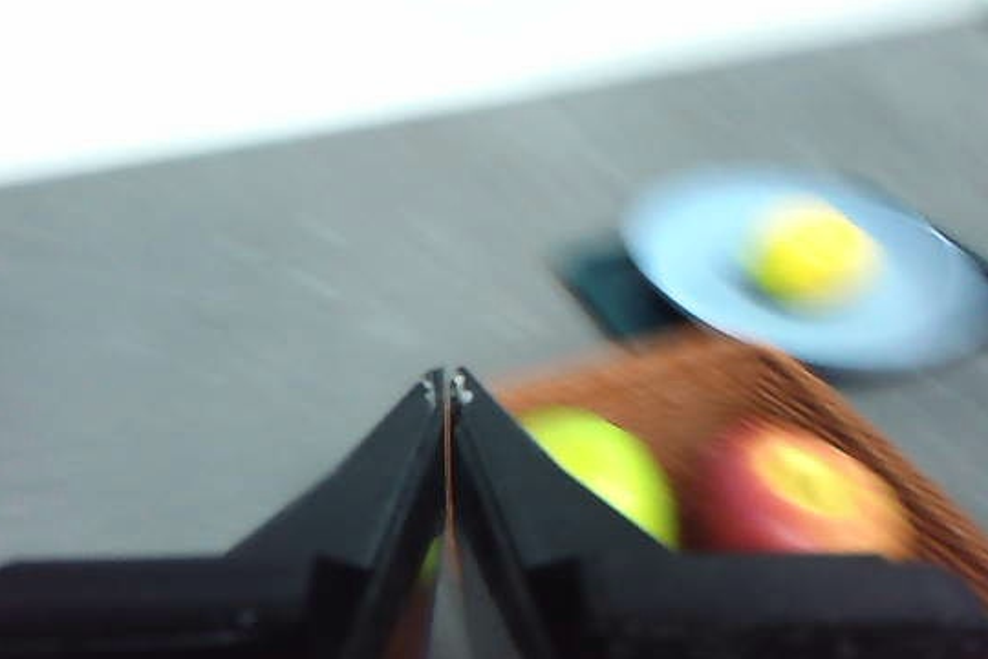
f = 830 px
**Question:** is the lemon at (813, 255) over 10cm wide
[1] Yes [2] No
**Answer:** [2]

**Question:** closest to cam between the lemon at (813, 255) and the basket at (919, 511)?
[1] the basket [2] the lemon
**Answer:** [1]

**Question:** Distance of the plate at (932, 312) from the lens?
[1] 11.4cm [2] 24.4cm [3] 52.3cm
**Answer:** [3]

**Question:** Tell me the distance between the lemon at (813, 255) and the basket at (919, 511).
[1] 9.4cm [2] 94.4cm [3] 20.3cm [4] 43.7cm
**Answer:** [3]

